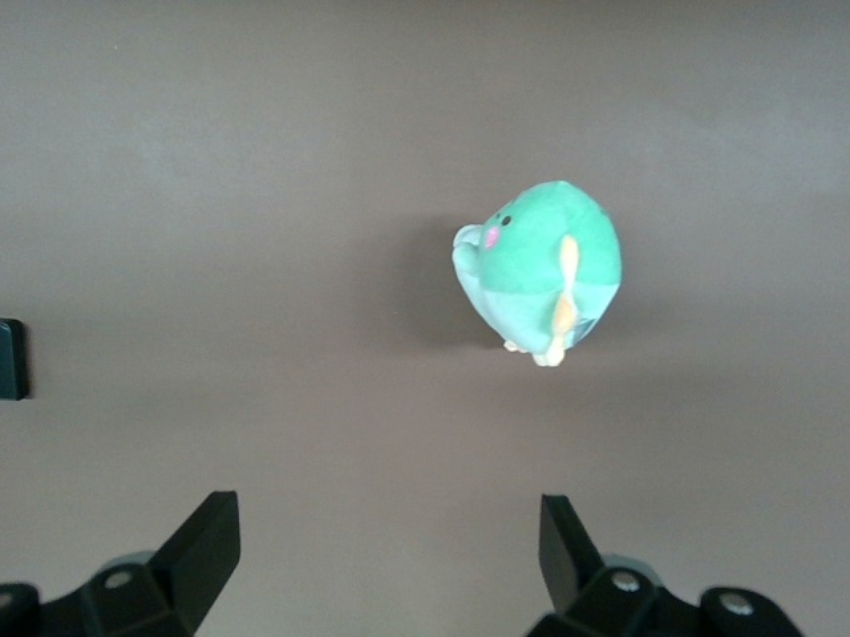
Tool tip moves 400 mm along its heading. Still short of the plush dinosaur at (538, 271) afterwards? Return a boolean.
false
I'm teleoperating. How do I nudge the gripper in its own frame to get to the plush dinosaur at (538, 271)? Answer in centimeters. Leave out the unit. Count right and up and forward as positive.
(8.7, 7.1, 19.2)
